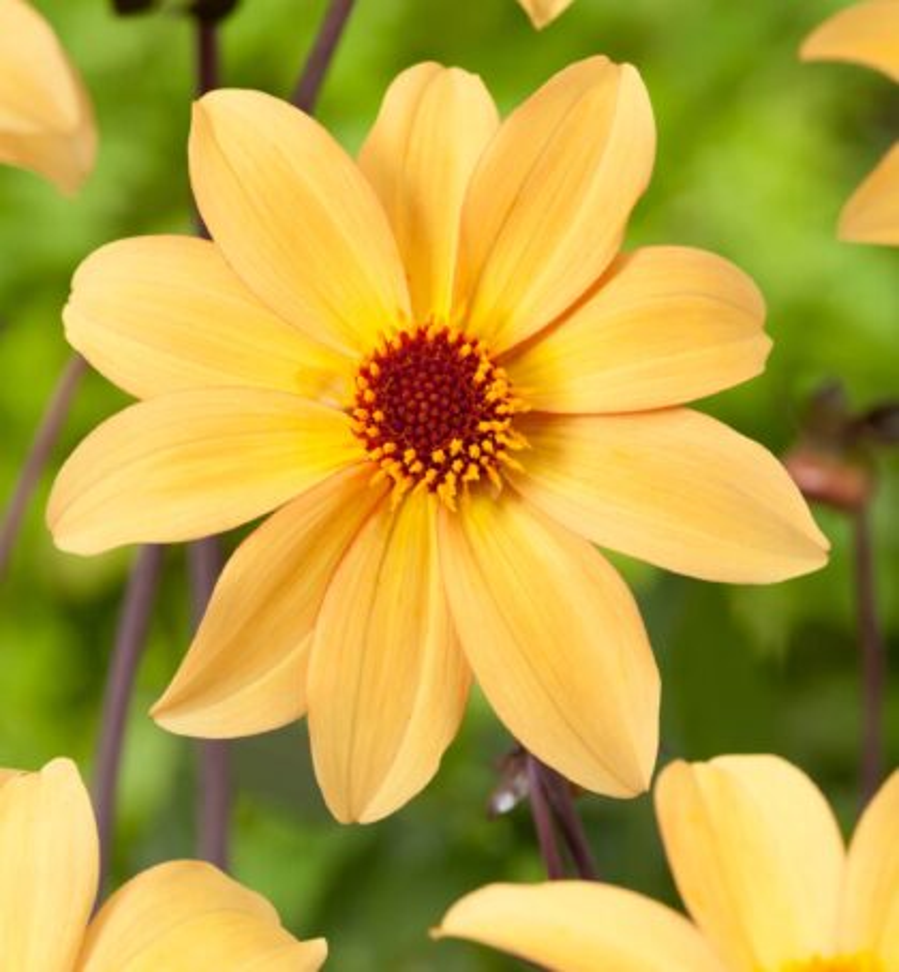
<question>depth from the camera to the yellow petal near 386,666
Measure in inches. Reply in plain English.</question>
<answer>The camera sees the yellow petal near 386,666 at a depth of 14.5 in.</answer>
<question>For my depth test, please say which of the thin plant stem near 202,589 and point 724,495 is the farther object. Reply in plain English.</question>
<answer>In terms of distance to the camera, between the thin plant stem near 202,589 and point 724,495 the larger belongs to the thin plant stem near 202,589.</answer>
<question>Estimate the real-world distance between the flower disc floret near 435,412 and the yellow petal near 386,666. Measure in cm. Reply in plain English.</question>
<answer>As the crow flies, the flower disc floret near 435,412 to the yellow petal near 386,666 is 3.4 cm.</answer>
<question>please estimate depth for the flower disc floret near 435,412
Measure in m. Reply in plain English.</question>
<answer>The flower disc floret near 435,412 sits 0.381 m from the camera.</answer>
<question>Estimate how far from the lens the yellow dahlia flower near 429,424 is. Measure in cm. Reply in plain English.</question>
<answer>The estimated depth of the yellow dahlia flower near 429,424 from the camera is 38.0 cm.</answer>
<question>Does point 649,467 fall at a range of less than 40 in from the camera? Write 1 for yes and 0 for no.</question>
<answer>1</answer>
